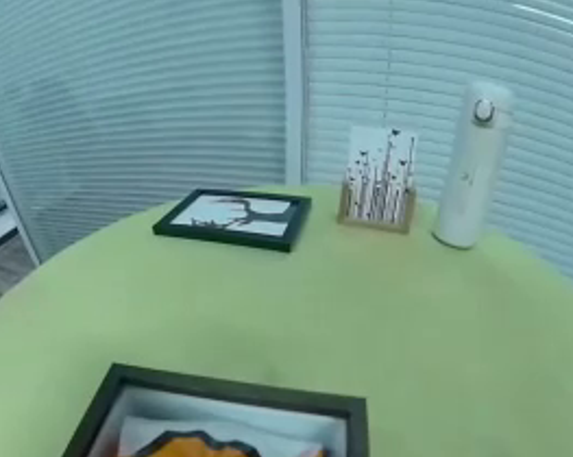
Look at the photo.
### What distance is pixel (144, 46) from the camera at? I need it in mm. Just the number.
630

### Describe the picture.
A white bottle, a small card in a wooden holder, a dark-framed picture lying flat and a black-edged box or frame sit on a round green surface in front of closed blinds.

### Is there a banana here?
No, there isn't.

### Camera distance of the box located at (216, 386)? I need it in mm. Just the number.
152

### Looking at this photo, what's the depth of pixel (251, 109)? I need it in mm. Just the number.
659

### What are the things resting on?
A rounded green tabletop

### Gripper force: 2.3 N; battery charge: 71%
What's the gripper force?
The gripper force is 2.3 N.

